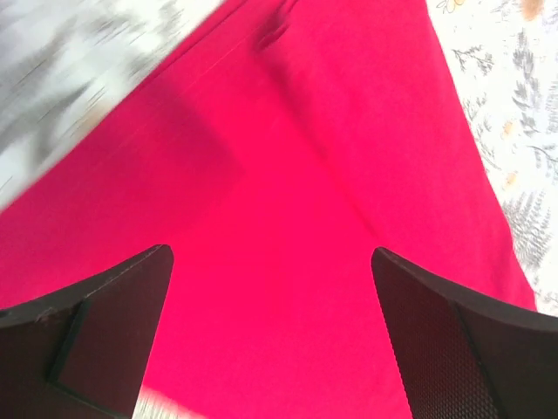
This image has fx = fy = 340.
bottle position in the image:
Not found.
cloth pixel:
(288, 218)
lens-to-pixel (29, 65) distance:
6.4 in.
